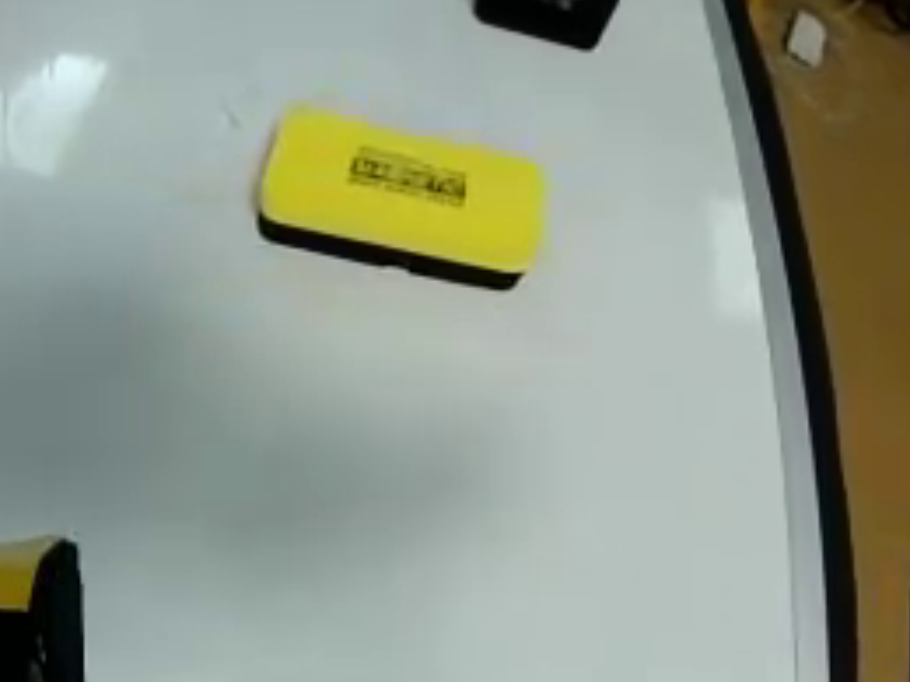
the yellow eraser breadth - 5.2 centimetres.
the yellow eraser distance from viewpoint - 27.9 centimetres.
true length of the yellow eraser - 10.9 centimetres.
